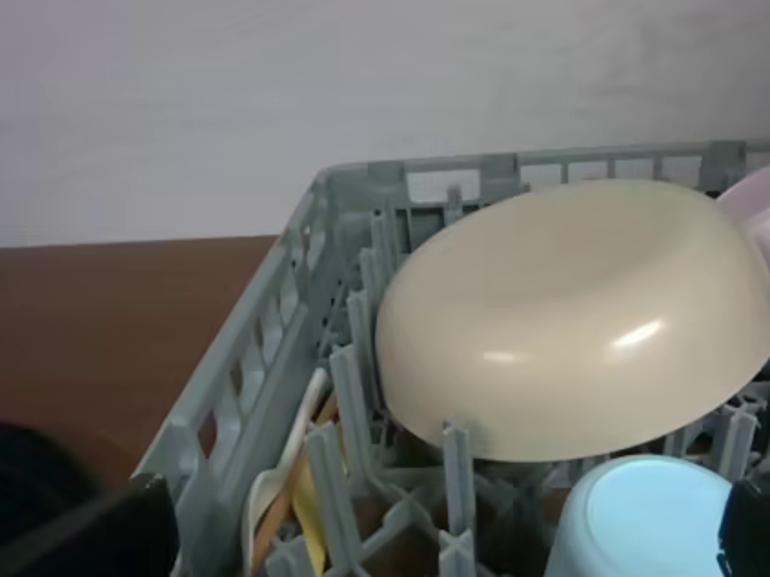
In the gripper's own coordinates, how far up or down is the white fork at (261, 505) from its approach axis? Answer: Go 13.5 cm down.
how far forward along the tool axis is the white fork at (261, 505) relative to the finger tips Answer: 13.6 cm or so.
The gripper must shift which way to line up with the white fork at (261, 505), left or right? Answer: The white fork at (261, 505)? left.
